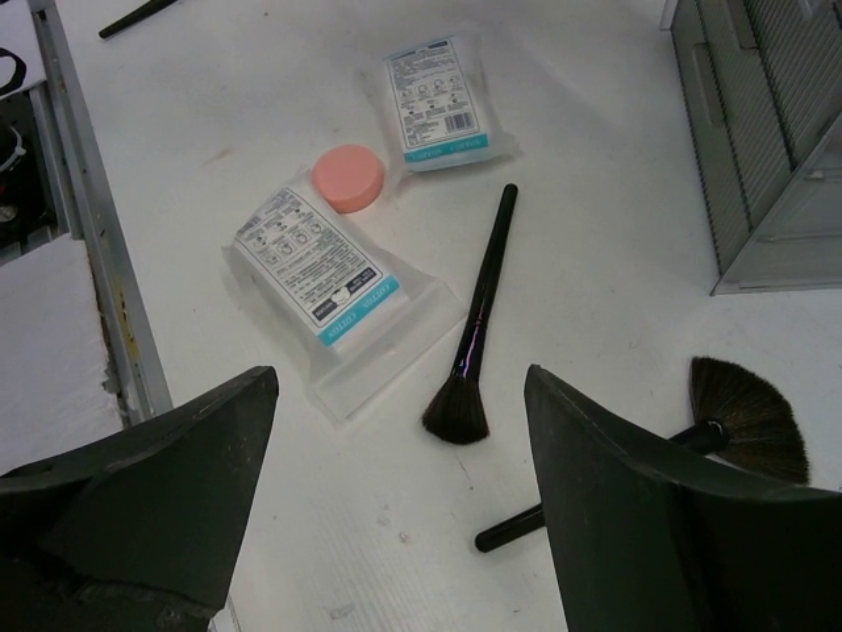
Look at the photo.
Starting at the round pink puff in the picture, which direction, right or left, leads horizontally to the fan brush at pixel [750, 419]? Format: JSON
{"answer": "right"}
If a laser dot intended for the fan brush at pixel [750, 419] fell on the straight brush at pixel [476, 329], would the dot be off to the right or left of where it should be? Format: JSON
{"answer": "left"}
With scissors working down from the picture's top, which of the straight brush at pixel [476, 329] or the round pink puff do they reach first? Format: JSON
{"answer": "the round pink puff"}
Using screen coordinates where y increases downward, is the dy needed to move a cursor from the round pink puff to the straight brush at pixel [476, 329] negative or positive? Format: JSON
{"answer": "positive"}
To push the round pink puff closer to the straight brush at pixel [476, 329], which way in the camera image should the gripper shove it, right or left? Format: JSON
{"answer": "right"}
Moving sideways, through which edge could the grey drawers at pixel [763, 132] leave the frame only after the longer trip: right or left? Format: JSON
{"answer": "left"}
